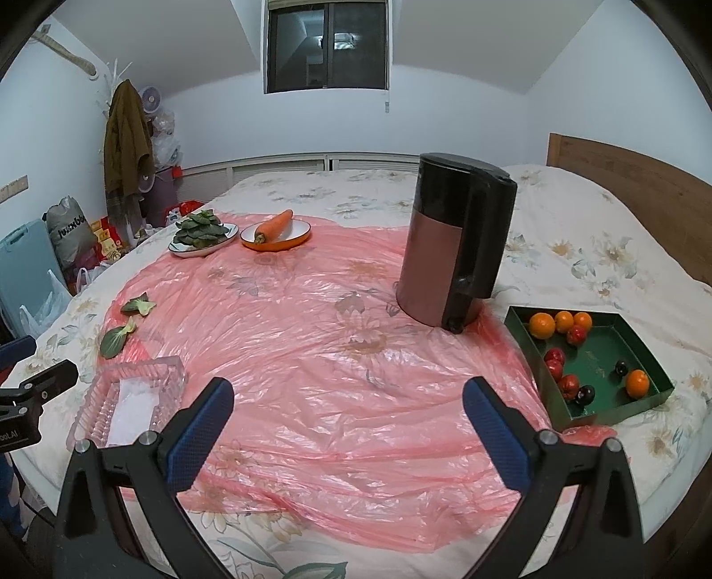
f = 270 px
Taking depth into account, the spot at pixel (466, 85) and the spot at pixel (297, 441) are 2.32 metres apart.
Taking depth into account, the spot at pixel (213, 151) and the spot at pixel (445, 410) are 2.36 metres apart.
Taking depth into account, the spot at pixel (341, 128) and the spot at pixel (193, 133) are 1.23 metres apart.
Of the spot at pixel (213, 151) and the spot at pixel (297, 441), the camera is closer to the spot at pixel (297, 441).
